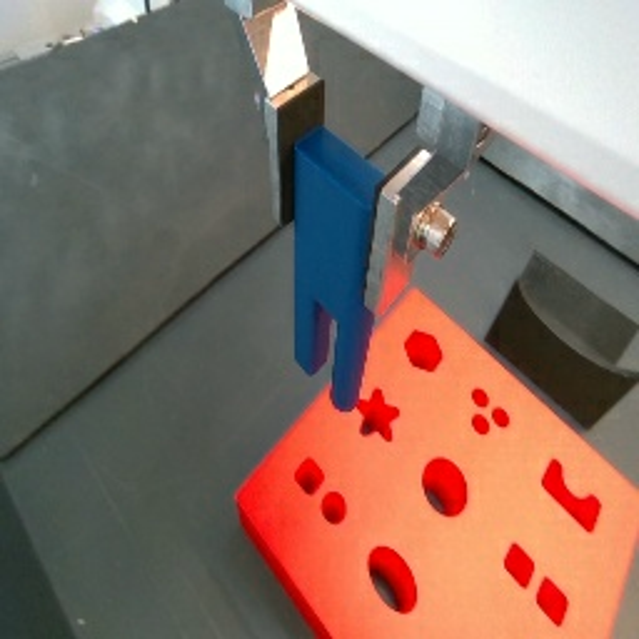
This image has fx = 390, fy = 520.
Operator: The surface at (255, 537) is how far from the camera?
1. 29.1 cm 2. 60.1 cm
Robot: 1
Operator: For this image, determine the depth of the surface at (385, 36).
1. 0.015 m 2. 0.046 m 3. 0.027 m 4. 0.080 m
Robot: 4
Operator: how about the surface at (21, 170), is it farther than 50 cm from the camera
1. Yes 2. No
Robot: 2
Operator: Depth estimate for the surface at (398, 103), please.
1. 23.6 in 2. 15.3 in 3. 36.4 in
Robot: 1
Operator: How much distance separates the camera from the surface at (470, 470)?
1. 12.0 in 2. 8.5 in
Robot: 1
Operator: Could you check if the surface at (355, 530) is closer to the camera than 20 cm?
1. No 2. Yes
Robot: 1
